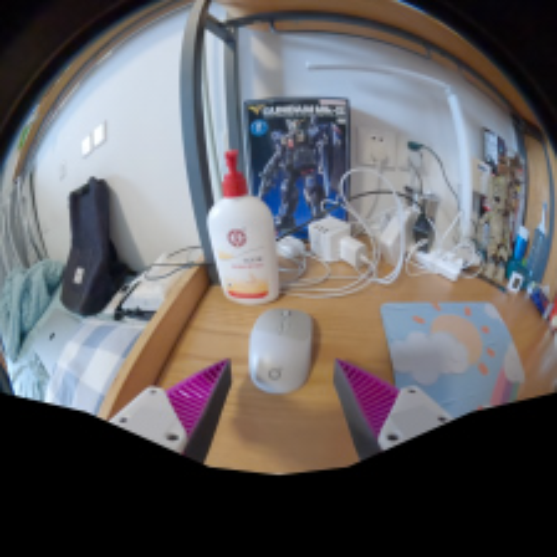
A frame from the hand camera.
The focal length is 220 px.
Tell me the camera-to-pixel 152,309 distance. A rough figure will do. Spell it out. forty-five centimetres
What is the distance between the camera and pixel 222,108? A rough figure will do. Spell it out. thirty-five centimetres
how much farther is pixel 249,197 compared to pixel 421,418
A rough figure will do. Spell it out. seventeen centimetres
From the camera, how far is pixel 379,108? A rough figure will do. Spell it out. thirty-two centimetres
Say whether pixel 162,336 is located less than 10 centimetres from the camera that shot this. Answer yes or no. no
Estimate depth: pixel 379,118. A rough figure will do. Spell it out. thirty-three centimetres
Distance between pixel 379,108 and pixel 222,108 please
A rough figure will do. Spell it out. thirty-four centimetres
